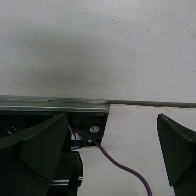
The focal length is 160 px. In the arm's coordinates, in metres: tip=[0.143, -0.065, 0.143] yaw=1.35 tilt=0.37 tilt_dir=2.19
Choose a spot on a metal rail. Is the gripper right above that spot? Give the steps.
Metal rail: at (51, 102)
Spot straight below the gripper: (93, 62)
Error right in the picture ≈ -0.081 m
Error up in the picture ≈ -0.069 m
Picture right, in the arm's axes = (cos(yaw), sin(yaw)) = (cos(1.35), sin(1.35)) = (0.219, 0.976)
Picture up, in the arm's axes = (-sin(yaw), cos(yaw)) = (-0.976, 0.219)
Move = error right × picture right + error up × picture up = -0.081 × (0.219, 0.976) + (-0.069) × (-0.976, 0.219) = (0.050, -0.094) m
Goal = tip + move = (0.143, -0.065) + (0.050, -0.094) = (0.193, -0.159) m
Distance to move = √(0.050² + (-0.094)²) = 0.106 m
Lined up (within 0.02 m)? 0.106 ≥ 0.02, so no
